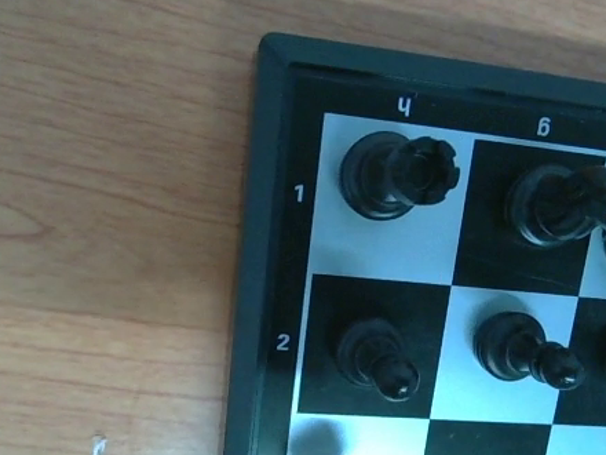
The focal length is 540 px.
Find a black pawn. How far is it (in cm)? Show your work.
Location: (513, 349)
Opposite edges: (526, 376), (535, 319)
Span in pixels = √((535 - 526)² + (376 - 319)²) = 58 px
Actual span ≈ 1.3 cm
Depth = focal length · actual span / span in pixels = 540 · 1.3 / 58 = 12.1 cm
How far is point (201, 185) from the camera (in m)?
0.123
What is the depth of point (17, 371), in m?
0.126
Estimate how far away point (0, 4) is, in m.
0.111
